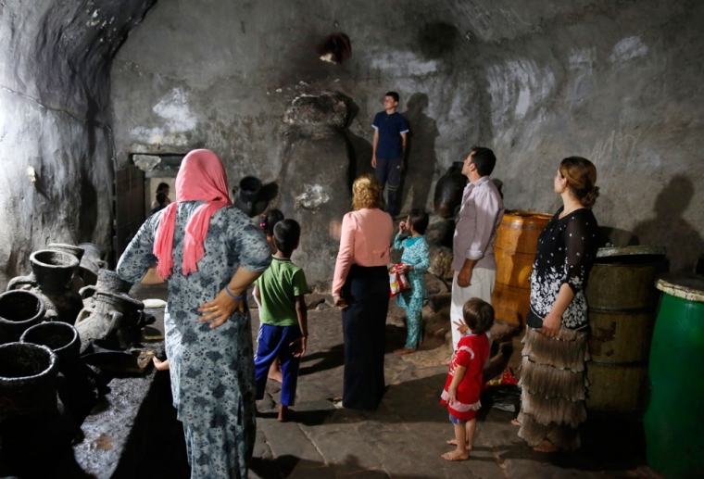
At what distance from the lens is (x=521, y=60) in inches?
263

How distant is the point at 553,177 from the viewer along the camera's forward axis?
6.02 m

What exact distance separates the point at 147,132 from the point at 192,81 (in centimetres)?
105

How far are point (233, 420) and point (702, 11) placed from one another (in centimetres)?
460

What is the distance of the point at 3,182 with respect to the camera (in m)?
4.41

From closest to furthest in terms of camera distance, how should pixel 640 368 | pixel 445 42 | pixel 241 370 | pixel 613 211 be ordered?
pixel 241 370, pixel 640 368, pixel 613 211, pixel 445 42

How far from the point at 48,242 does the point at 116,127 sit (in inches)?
125

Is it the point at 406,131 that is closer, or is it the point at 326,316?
the point at 326,316

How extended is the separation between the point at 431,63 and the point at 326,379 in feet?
18.2

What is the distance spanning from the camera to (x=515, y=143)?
7.04 m

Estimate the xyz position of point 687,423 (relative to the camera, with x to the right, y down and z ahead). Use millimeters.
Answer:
(1924, 1056, 2980)

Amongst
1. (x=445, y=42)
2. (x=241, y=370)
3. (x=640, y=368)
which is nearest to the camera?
(x=241, y=370)

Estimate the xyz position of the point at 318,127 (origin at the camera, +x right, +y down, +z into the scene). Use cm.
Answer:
(-53, -175, 813)

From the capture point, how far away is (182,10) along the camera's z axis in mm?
7820

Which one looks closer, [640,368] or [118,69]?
[640,368]

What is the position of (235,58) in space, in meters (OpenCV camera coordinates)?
(-1.82, -2.82, 8.12)

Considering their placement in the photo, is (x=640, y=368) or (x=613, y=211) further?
(x=613, y=211)

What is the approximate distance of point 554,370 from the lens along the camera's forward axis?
3.18 m

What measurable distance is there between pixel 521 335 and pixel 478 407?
199 centimetres

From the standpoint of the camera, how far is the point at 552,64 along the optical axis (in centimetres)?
616

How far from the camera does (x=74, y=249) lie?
4785 millimetres

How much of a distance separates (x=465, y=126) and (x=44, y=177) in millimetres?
5837

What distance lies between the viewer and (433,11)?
24.5ft
